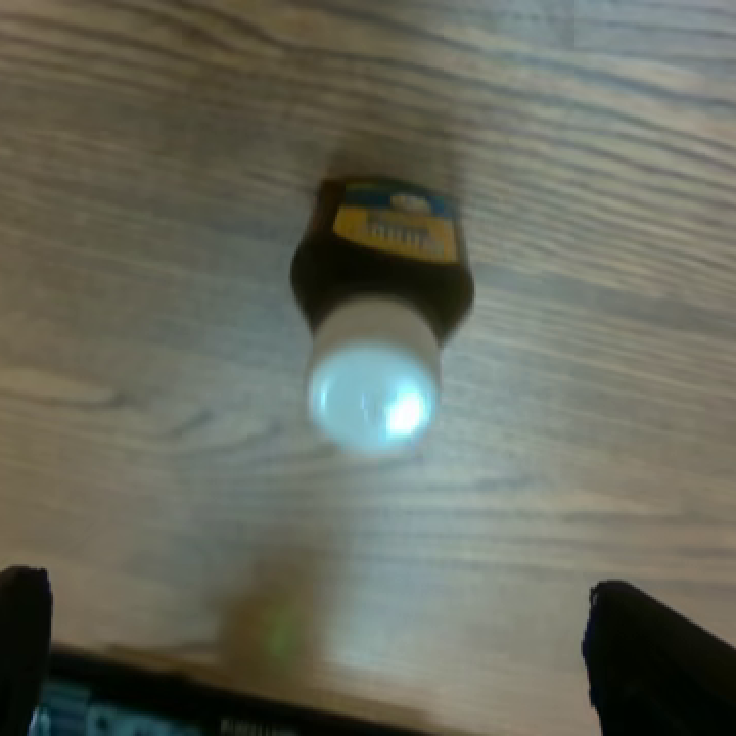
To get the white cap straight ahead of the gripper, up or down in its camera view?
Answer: up
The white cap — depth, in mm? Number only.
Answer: 137
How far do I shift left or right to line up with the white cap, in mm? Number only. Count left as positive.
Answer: -13
